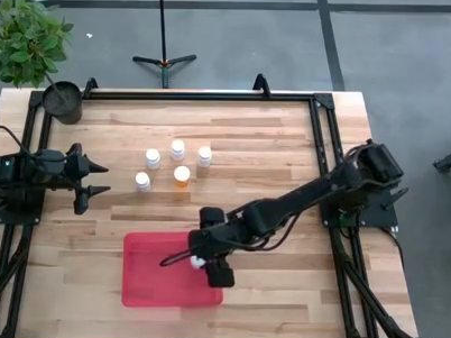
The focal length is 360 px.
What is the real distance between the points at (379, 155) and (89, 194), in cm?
64.0
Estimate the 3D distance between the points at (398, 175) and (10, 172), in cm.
79.7
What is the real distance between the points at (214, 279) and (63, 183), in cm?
42.0
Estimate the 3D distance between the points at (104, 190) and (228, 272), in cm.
36.8
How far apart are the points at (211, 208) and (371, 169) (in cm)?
35.7
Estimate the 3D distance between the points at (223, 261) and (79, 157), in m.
0.414
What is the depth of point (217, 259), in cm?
82.1
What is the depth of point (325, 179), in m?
0.658
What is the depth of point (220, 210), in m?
0.876
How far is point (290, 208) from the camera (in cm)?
67.6
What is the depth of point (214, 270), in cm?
78.9
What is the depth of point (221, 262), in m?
0.811
